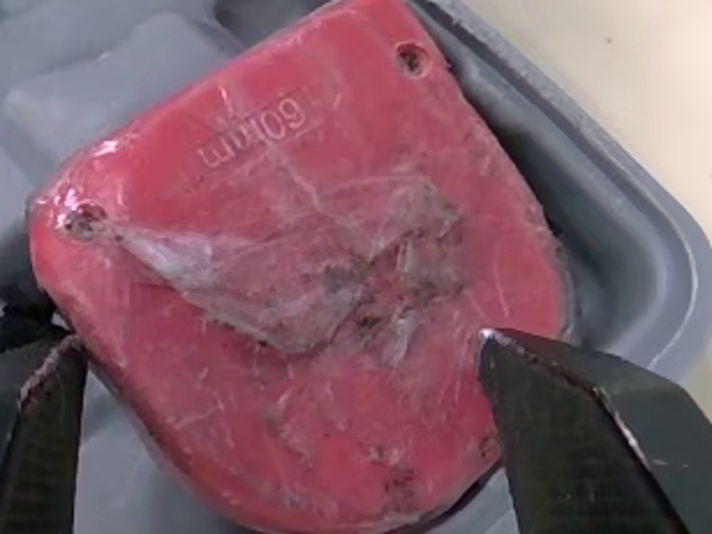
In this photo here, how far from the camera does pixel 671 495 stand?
0.070 meters

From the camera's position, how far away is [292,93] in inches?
4.38

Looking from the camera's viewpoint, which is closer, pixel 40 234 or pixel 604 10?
pixel 40 234

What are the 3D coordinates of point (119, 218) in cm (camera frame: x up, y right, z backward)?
(0.6, -2.7, -10.1)

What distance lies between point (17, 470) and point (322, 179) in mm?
52

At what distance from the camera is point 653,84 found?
13.5 cm

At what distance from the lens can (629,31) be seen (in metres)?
0.137

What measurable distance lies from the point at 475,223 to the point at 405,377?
0.021m

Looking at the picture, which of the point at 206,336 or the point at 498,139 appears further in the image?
the point at 498,139

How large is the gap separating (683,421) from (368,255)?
0.133ft

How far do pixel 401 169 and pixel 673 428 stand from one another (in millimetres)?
47

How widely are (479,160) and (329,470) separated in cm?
4.2

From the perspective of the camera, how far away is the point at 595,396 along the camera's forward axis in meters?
0.084

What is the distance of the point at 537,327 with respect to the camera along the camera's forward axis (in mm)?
110

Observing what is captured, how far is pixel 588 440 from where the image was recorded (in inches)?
3.30

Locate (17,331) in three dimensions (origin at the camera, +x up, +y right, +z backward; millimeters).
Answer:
(-7, -38, -99)

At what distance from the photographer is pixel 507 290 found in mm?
110

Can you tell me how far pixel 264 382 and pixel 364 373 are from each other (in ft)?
0.038

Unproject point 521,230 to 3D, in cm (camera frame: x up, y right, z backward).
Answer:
(0.4, 1.9, -11.2)

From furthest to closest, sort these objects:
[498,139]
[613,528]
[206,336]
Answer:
[498,139], [206,336], [613,528]

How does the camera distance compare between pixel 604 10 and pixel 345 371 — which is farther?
pixel 604 10

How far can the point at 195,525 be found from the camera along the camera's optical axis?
11.0 cm

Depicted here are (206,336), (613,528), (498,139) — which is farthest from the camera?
(498,139)
